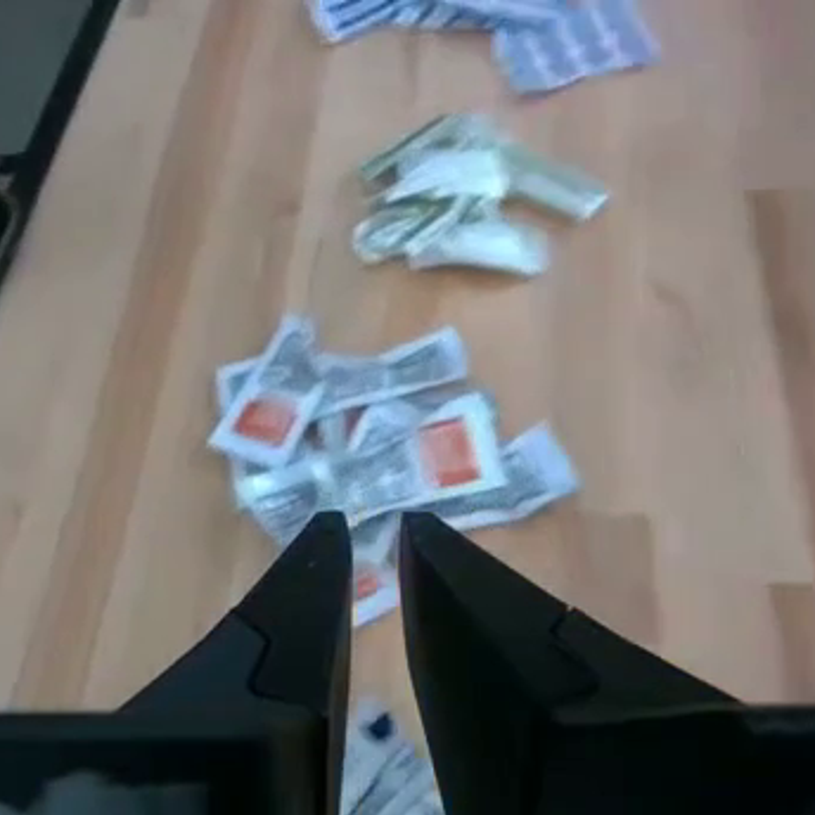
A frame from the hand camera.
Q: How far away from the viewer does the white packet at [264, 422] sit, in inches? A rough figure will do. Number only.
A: 11
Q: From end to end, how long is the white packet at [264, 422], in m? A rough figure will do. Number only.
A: 0.05
